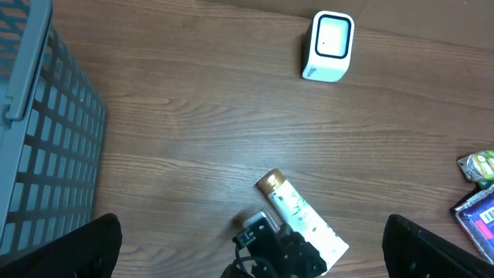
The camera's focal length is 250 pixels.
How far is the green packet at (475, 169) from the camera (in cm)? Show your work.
Real size ≈ 6.1 cm
Opposite edges: (475, 153), (475, 181)
Apparent size = 181 - 153 = 28 px
Distance = focal length · real size / apparent size = 250 · 6.1 / 28 = 54.5 cm
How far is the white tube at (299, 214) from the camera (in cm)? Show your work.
Real size ≈ 18.7 cm
Opposite edges: (265, 175), (338, 258)
Apparent size = √((338 - 265)² + (258 - 175)²) = 111 px
Distance = focal length · real size / apparent size = 250 · 18.7 / 111 = 42.1 cm
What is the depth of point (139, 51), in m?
0.531
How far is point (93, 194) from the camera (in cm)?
43.5
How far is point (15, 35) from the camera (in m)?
0.344
